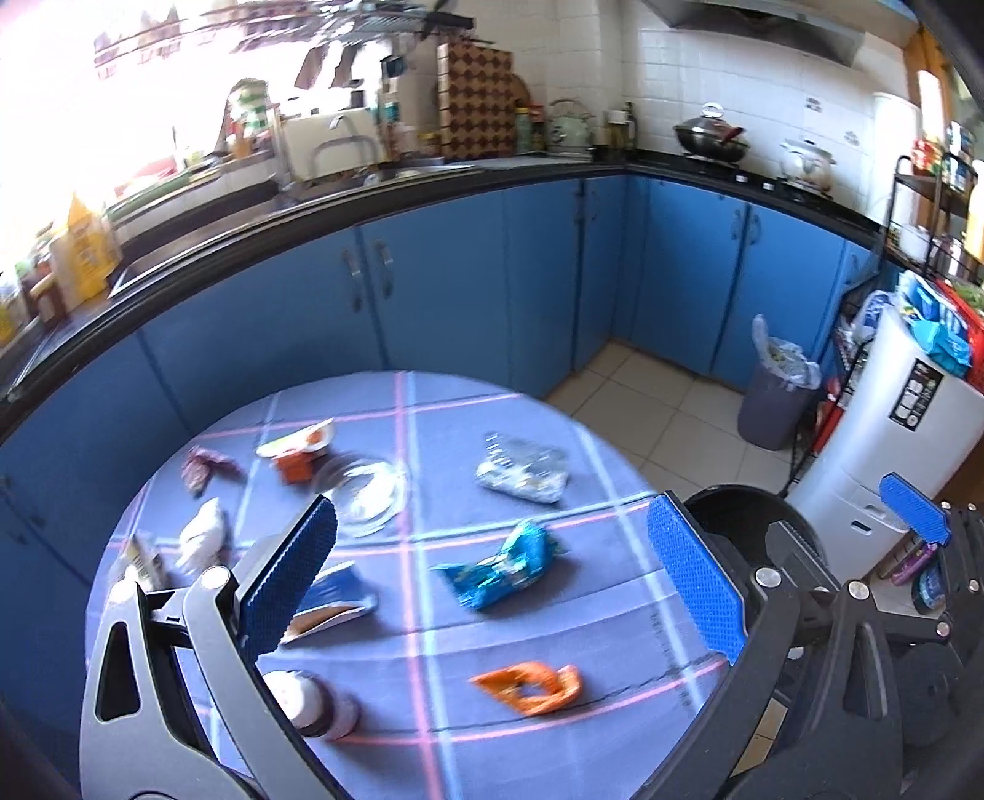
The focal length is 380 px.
Dragging both straight at the camera, does the orange wrapper reach it after the foil blister pack?
Answer: no
Which of the orange wrapper or the foil blister pack leaves more empty space between itself and the top of the image?
Answer: the orange wrapper
If the two objects were actually the same size, which would look smaller in the image, the orange wrapper or the foil blister pack?
Answer: the foil blister pack
